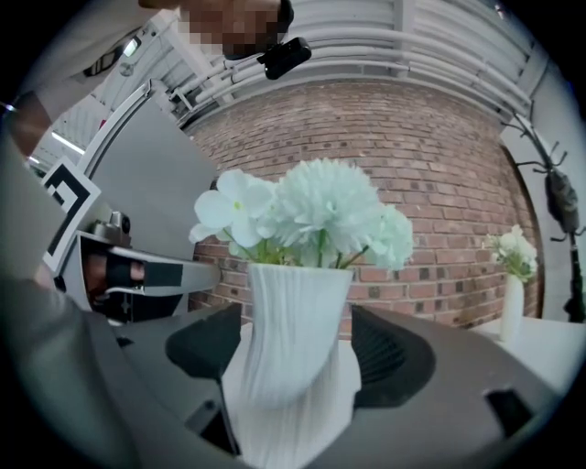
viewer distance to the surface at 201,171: 569 mm
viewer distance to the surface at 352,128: 596 mm
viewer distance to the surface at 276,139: 697 mm
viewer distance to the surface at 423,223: 415 mm
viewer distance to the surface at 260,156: 690 mm
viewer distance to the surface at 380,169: 508 mm
